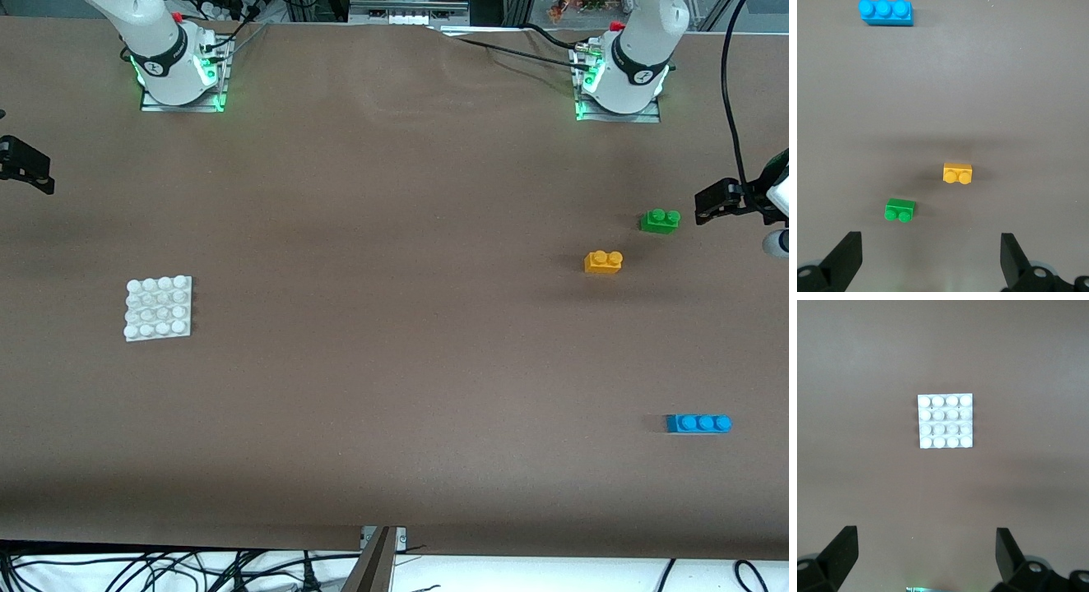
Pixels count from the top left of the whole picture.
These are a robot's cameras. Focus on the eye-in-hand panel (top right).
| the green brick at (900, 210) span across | 6 centimetres |
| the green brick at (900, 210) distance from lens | 54 centimetres |
